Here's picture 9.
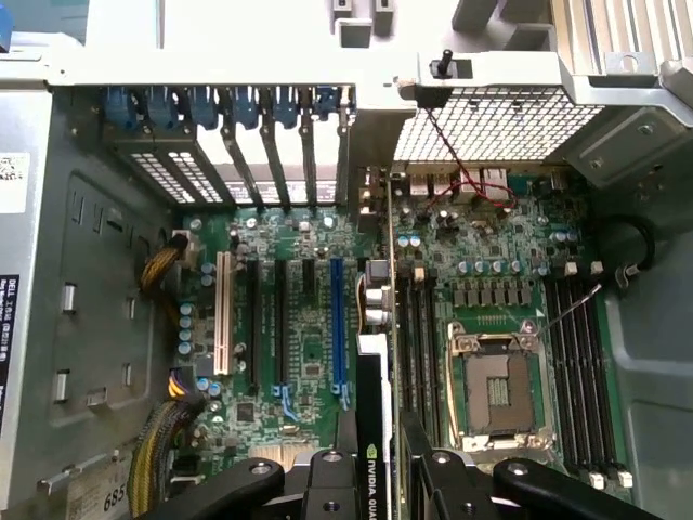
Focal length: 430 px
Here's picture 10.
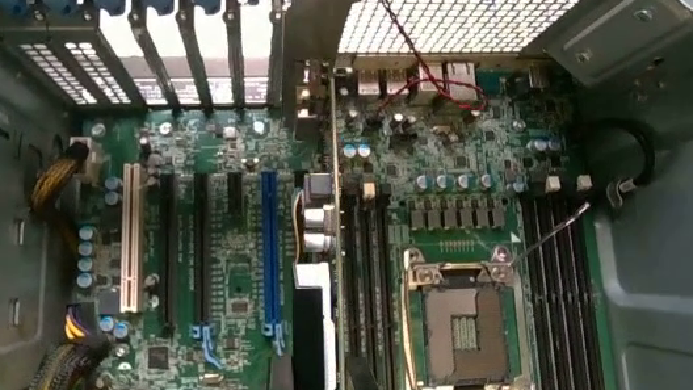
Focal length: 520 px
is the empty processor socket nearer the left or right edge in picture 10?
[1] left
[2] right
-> [2] right
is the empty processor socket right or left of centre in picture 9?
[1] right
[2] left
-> [1] right
